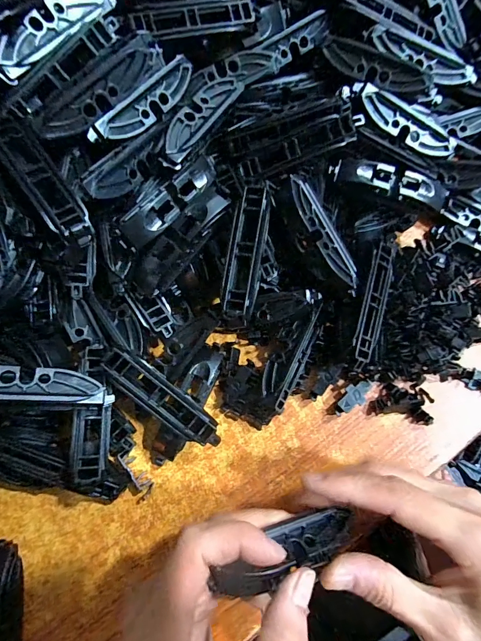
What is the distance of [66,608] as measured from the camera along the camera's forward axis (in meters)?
0.20

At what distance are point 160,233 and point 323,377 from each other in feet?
0.44

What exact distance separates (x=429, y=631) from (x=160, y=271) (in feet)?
0.70

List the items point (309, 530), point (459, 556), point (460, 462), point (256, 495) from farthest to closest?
point (460, 462)
point (256, 495)
point (309, 530)
point (459, 556)

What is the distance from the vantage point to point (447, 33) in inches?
9.79

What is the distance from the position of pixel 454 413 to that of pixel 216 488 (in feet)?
0.54

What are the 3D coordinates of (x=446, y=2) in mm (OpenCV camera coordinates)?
(142, -219, 242)

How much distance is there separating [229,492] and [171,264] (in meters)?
0.15

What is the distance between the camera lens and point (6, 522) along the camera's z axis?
0.713 ft

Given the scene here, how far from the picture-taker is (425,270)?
22.3cm

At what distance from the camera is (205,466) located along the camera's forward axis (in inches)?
8.87

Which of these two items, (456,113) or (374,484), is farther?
(456,113)

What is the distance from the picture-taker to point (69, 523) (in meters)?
0.22

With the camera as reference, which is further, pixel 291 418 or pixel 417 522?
pixel 291 418

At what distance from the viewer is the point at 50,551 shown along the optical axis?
0.697ft

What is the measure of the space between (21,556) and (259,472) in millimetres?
151

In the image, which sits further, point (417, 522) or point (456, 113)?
point (456, 113)

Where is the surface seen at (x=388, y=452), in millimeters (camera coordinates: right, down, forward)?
(95, 85, 225)

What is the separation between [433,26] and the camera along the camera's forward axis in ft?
0.81

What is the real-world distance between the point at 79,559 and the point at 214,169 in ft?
0.83

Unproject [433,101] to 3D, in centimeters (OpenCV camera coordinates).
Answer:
(13.6, -15.5, 24.8)

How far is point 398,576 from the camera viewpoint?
0.16 metres

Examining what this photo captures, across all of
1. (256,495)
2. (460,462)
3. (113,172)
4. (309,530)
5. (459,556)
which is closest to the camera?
(459,556)
